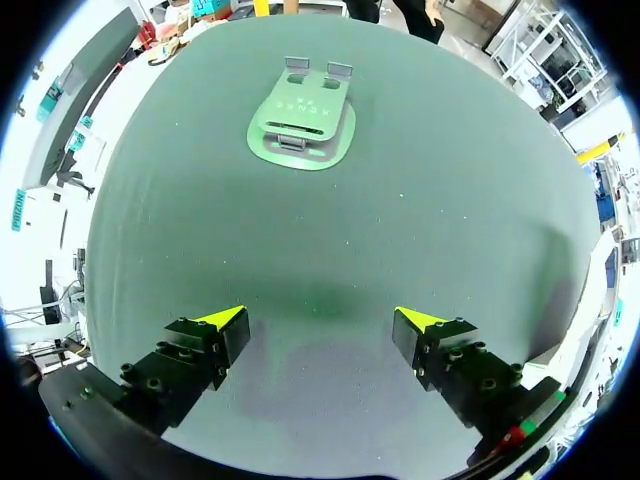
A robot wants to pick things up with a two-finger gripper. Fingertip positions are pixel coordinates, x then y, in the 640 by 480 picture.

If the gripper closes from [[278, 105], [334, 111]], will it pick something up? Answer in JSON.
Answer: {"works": false, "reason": "too_narrow"}

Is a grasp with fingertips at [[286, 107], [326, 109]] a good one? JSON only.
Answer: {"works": false, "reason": "too_narrow"}

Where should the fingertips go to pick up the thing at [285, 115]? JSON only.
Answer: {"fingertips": [[260, 103], [354, 119]]}

